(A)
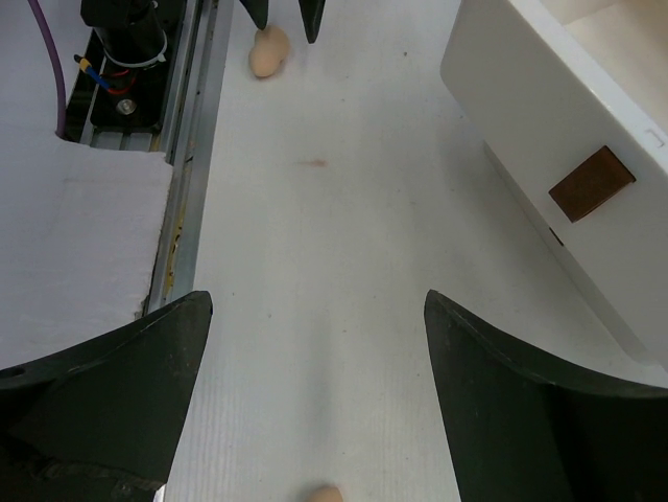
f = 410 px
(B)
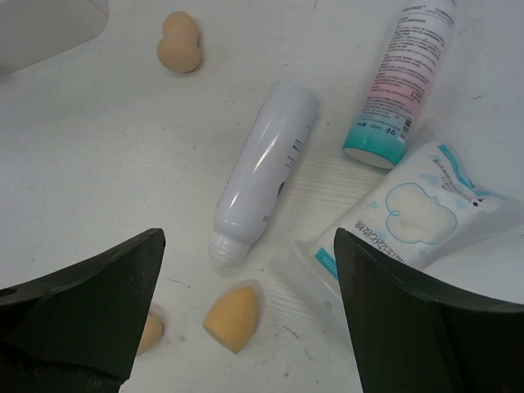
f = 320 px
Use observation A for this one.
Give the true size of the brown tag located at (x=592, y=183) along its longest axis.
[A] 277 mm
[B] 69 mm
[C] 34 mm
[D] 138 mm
C
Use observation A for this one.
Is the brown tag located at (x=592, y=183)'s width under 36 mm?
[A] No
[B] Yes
B
